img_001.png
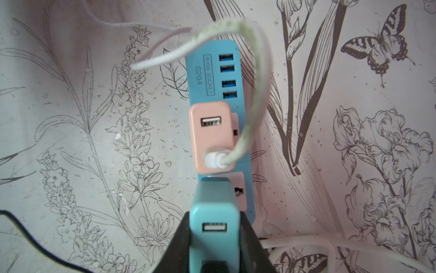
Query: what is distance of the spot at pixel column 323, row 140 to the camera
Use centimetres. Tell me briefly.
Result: It's about 17.7 cm away.
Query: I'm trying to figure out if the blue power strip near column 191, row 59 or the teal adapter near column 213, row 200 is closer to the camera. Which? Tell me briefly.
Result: The nearer one is the teal adapter.
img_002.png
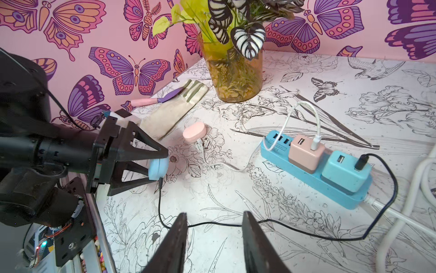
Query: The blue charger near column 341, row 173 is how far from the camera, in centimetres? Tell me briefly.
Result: Somewhere near 19.3 cm.
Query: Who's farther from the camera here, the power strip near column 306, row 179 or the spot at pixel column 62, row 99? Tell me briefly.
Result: The spot at pixel column 62, row 99, it's more distant.
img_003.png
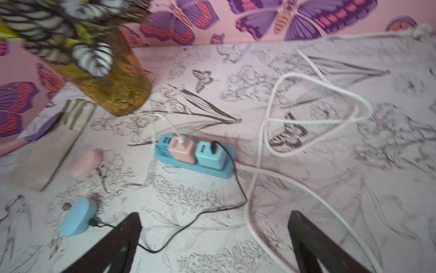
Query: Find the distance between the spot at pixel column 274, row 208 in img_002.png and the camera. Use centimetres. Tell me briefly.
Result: The depth is 25.0 cm.
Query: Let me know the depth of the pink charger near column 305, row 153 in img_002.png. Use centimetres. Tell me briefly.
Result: The pink charger near column 305, row 153 in img_002.png sits about 21.9 cm away.
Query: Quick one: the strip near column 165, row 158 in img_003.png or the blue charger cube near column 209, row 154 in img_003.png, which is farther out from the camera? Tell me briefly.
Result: It would be the strip.
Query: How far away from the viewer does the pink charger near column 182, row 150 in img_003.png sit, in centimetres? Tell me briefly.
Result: About 24.3 cm from the camera.
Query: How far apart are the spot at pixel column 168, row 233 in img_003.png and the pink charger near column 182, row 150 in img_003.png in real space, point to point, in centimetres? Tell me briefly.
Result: It comes to 13.4 cm.
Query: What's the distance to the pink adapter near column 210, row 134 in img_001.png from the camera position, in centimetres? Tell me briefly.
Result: Approximately 9.0 cm.
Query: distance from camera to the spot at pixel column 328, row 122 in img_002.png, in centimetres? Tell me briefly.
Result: It's 32.3 cm away.
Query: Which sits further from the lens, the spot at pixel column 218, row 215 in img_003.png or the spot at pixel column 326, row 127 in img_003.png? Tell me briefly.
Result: The spot at pixel column 326, row 127 in img_003.png, it's more distant.
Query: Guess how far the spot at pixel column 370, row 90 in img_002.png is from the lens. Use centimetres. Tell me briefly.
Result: I'd say 34.6 cm.
